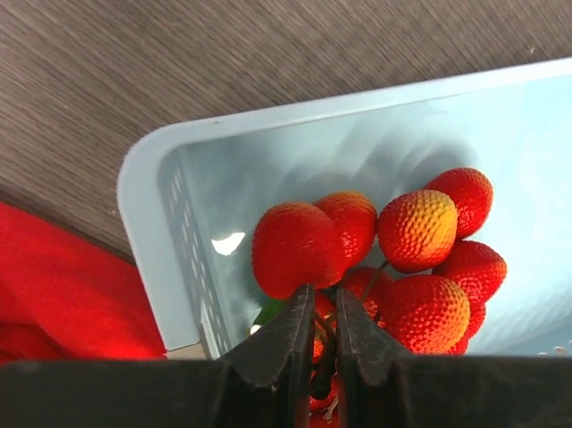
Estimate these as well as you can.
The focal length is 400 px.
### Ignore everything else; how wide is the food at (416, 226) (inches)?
Around 1.4 in.

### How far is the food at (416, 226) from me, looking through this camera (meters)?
Around 0.179 m.

